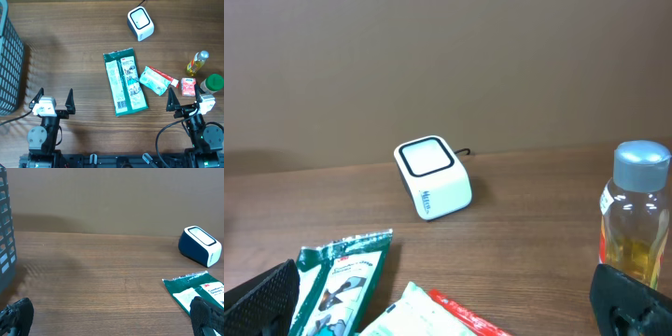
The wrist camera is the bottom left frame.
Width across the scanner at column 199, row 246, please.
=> 13.4 cm
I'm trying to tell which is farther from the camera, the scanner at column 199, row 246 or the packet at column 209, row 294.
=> The scanner
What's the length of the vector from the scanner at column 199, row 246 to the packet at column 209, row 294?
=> 17.1 cm
